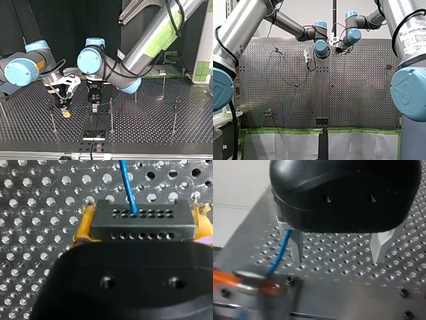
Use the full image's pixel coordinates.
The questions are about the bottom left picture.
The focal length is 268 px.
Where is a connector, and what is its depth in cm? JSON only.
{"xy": [142, 229], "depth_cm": 11.1}
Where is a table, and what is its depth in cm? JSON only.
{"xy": [11, 185], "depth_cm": 26.7}
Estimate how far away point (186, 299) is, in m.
0.068
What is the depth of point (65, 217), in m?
0.271
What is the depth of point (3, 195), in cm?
27.4
